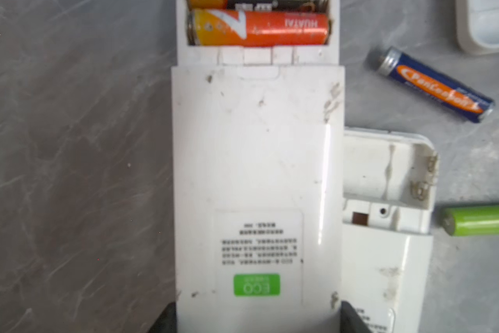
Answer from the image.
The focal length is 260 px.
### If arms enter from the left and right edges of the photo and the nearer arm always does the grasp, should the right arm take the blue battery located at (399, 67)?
yes

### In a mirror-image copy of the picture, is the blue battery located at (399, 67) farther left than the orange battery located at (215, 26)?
yes

